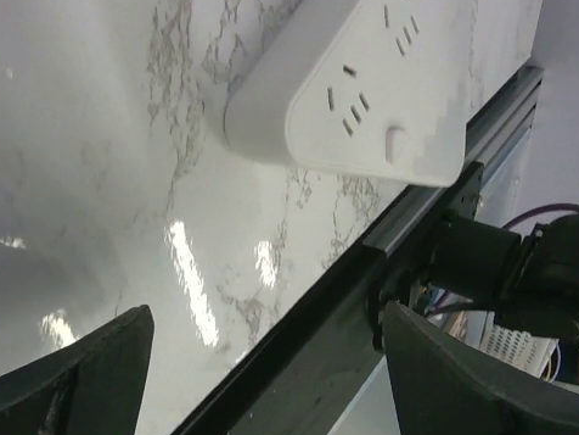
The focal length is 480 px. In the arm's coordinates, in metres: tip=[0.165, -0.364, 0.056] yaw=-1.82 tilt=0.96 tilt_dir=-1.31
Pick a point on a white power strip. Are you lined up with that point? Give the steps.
White power strip: pixel (357, 90)
Going straight down, the gripper lands at: (167, 273)
Error right in the image ≈ 0.064 m
Error up in the image ≈ 0.060 m
Image right, in the arm's axes = (cos(yaw), sin(yaw)) = (cos(-1.82), sin(-1.82)) = (-0.247, -0.969)
Image up, in the arm's axes = (-sin(yaw), cos(yaw)) = (0.969, -0.247)
Move = error right * image right + error up * image up = 0.064 * (-0.247, -0.969) + 0.060 * (0.969, -0.247) = (0.042, -0.077) m
New position = tip + move = (0.165, -0.364) + (0.042, -0.077) = (0.207, -0.441) m
Length of the move = sqrt(0.042^2 + (-0.077)^2) = 0.088 m
Lined up (within 0.02 m)? 0.088 >= 0.02, so no
